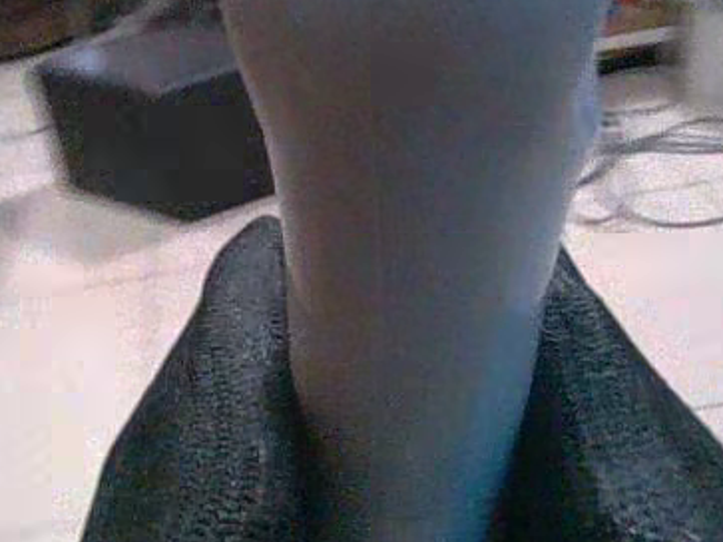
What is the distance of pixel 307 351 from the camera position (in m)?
0.064

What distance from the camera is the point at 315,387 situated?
0.066m

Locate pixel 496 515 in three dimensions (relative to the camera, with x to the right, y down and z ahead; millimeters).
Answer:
(11, 20, 69)

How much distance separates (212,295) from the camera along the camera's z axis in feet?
0.273

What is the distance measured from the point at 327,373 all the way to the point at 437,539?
16 mm

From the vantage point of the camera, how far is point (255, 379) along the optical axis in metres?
0.066

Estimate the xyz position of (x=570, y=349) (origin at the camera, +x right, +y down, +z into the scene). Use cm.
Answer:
(1.7, 0.6, 6.7)

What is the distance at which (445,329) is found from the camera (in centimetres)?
5.6

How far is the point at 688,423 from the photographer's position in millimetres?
72

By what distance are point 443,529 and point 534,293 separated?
0.071ft

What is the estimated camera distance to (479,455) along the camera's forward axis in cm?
6.3

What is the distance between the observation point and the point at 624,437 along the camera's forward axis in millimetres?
62

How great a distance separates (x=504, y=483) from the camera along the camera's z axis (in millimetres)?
67

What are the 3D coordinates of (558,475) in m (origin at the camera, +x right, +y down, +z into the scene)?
(0.014, 0.015, 0.062)
